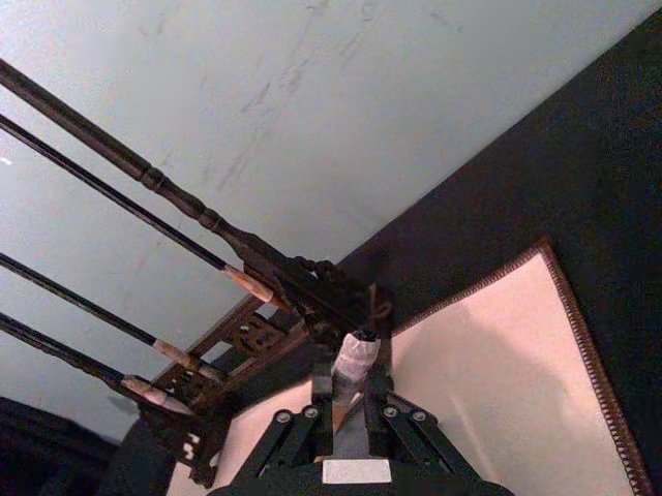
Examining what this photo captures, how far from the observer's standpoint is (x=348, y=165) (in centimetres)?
40.5

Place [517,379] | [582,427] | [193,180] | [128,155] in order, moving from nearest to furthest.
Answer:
1. [582,427]
2. [517,379]
3. [128,155]
4. [193,180]

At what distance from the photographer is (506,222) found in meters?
0.29

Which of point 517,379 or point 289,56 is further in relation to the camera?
point 289,56

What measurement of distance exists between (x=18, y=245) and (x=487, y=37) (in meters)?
0.61

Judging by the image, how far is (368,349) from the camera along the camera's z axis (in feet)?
0.50

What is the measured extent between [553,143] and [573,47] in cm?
8.4

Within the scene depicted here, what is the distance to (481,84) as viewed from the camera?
338 millimetres

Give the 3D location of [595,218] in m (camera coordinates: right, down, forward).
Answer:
(0.151, -0.017, 0.229)

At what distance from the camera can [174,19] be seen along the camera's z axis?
334 mm

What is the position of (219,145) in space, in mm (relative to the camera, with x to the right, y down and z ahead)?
(-109, -104, 408)

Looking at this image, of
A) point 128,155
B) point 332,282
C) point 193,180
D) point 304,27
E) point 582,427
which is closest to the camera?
point 582,427

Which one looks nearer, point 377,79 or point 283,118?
point 377,79

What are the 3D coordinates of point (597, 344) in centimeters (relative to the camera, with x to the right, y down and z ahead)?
(12.6, 4.5, 18.9)

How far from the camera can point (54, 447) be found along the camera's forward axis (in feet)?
2.90

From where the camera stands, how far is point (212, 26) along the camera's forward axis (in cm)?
33.5

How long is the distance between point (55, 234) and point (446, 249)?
1.607 ft

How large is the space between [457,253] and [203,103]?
10.51 inches

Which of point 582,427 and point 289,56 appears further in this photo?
point 289,56

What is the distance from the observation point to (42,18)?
0.35 metres

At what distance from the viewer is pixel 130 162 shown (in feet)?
0.78

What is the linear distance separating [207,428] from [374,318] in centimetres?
25.2

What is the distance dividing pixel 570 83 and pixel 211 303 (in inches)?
19.20
